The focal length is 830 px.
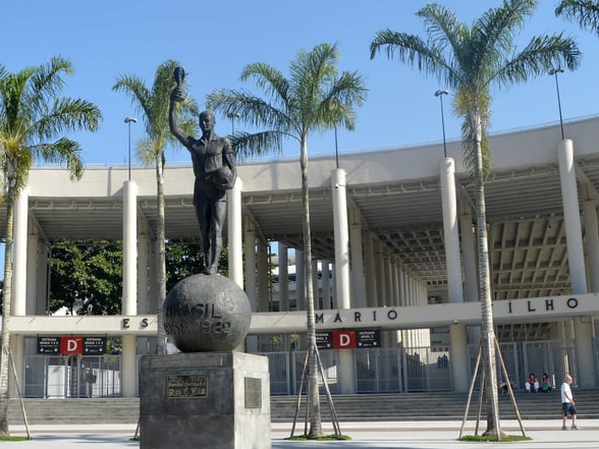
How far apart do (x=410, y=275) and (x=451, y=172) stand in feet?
102

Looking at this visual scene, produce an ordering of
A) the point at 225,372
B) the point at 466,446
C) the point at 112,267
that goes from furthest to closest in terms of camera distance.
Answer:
1. the point at 112,267
2. the point at 466,446
3. the point at 225,372

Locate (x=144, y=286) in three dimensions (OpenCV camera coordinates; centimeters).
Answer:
(-855, 342, 4489)

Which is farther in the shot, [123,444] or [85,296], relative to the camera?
[85,296]

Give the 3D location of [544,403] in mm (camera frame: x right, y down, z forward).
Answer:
(9096, 6700, 31649)

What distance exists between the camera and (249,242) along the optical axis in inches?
1765

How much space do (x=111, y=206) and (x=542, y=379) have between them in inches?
873

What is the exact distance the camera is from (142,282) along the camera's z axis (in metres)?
44.9

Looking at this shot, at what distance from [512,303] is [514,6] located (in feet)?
55.1

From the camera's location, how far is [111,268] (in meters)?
52.7

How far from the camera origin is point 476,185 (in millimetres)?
22377

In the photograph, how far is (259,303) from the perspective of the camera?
4805cm

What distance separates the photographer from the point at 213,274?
14187mm

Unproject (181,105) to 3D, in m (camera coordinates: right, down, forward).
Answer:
(-3.47, -3.52, 24.25)

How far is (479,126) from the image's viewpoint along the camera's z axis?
22.8 metres

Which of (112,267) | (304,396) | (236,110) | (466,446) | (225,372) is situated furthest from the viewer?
(112,267)

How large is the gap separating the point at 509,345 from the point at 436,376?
3532mm

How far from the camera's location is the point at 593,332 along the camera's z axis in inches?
1543

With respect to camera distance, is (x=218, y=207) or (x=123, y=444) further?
(x=123, y=444)

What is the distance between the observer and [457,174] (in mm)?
39206

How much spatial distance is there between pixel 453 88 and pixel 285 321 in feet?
60.0

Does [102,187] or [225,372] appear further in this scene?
[102,187]

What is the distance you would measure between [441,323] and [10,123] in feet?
69.6
